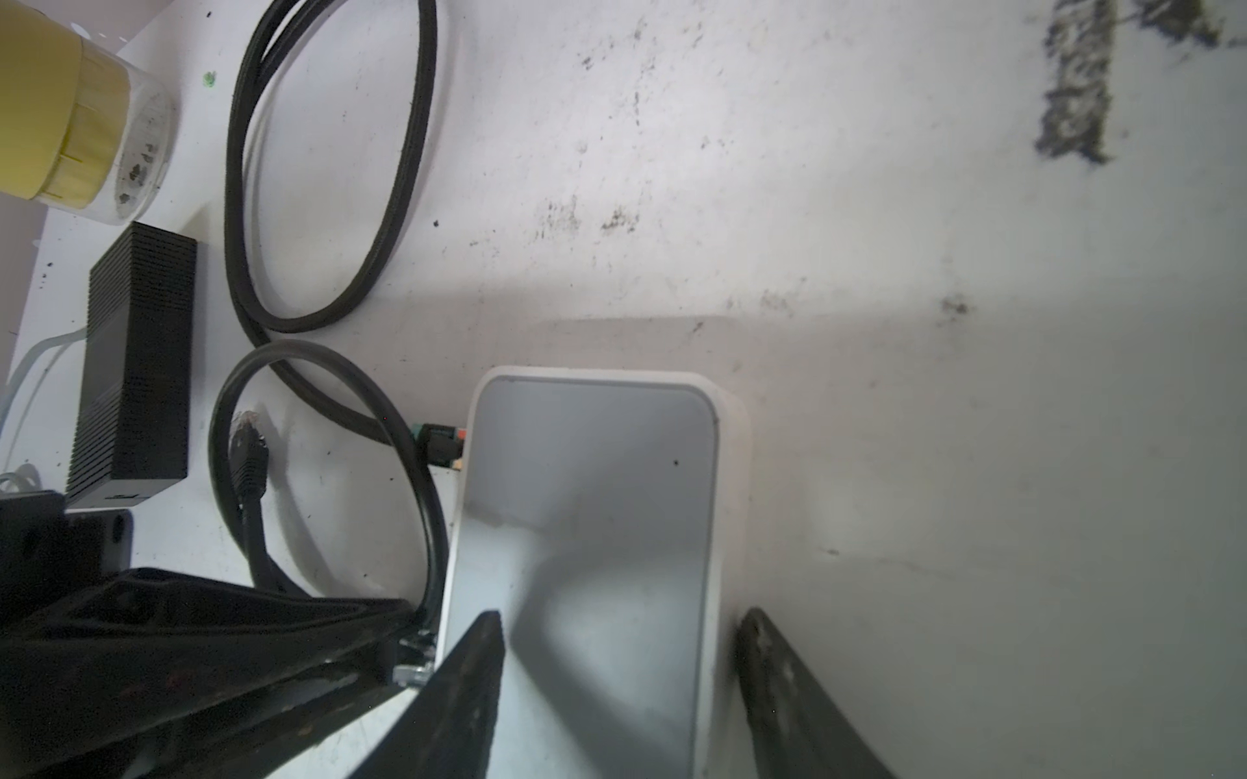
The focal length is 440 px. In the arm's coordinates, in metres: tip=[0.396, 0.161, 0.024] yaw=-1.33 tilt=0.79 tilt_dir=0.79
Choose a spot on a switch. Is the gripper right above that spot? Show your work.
Switch: at (586, 485)
Spot straight below the gripper: (619, 633)
Gap right in the image ≈ -0.004 m
Gap up in the image ≈ 0.030 m
Image right, in the arm's axes = (cos(yaw), sin(yaw)) = (cos(-1.33), sin(-1.33)) = (0.238, -0.971)
Image up, in the arm's axes = (-sin(yaw), cos(yaw)) = (0.971, 0.238)
Move = gap right · image right + gap up · image up = -0.004 · (0.238, -0.971) + 0.030 · (0.971, 0.238) = (0.028, 0.011) m
New position = tip + move = (0.396, 0.161) + (0.028, 0.011) = (0.424, 0.172) m
Length of the move = √(0.028² + 0.011²) = 0.030 m
Lined up (within 0.02 m)? 0.030 ≥ 0.02, so no
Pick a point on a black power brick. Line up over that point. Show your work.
Black power brick: at (135, 364)
Spot straight below the gripper: (619, 633)
Gap right in the image ≈ -0.281 m
Gap up in the image ≈ 0.085 m
Image right, in the arm's axes = (cos(yaw), sin(yaw)) = (cos(-1.33), sin(-1.33)) = (0.238, -0.971)
Image up, in the arm's axes = (-sin(yaw), cos(yaw)) = (0.971, 0.238)
Move = gap right · image right + gap up · image up = -0.281 · (0.238, -0.971) + 0.085 · (0.971, 0.238) = (0.016, 0.293) m
New position = tip + move = (0.396, 0.161) + (0.016, 0.293) = (0.412, 0.454) m
Length of the move = √(0.016² + 0.293²) = 0.293 m
Lined up already (within 0.02 m)? 0.293 ≥ 0.02, so no
